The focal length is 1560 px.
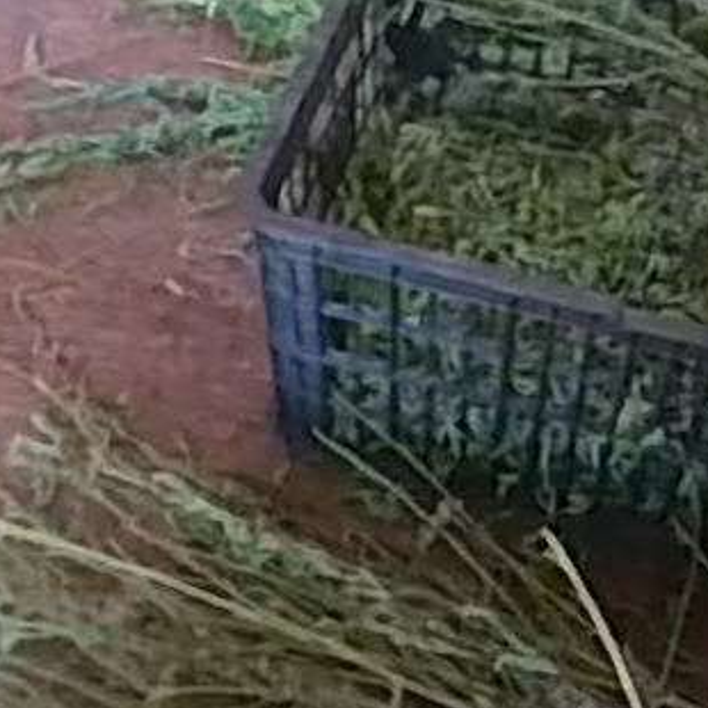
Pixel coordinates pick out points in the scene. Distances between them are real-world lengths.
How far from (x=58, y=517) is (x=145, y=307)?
20.9cm

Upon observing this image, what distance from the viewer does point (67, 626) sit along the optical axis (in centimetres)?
104.3

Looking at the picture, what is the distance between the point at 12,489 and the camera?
1.155 m

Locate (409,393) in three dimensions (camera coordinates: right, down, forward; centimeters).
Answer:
(4.0, 2.8, 109.4)

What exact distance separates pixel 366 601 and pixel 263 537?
0.077m

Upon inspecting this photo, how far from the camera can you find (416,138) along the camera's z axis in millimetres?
1213

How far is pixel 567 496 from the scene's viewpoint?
3.705 feet

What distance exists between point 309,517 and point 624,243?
0.311 meters

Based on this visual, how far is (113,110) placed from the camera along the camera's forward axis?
1400 millimetres

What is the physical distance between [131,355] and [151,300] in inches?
2.17

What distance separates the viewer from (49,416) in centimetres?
121.0

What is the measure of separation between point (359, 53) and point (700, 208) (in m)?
0.284

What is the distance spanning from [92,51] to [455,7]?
1.488 ft

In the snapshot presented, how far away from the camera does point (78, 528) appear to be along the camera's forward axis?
1.135 m

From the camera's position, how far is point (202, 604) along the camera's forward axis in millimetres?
1003

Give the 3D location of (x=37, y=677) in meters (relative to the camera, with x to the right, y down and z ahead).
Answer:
(-0.206, 0.211, 1.052)

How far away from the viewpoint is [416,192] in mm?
1160

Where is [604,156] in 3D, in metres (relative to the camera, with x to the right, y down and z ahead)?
(0.180, -0.142, 1.107)
